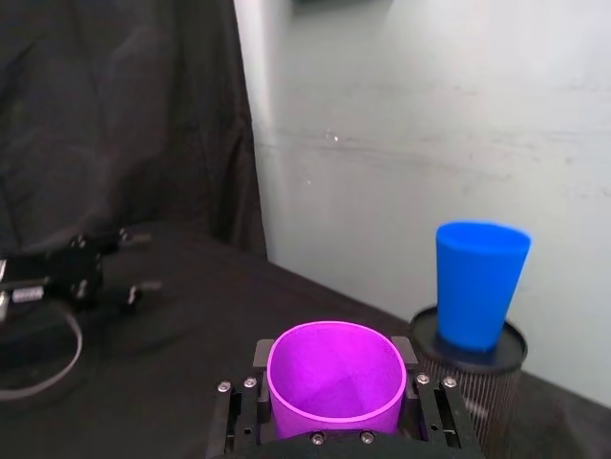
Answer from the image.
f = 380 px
(1) How do the purple cup at pixel x=336, y=373 and the blue cup at pixel x=480, y=255 compare, which is closer to the camera?
Solution: The purple cup
(2) Distance from the blue cup at pixel x=480, y=255 to the purple cup at pixel x=336, y=373?
Solution: 134 mm
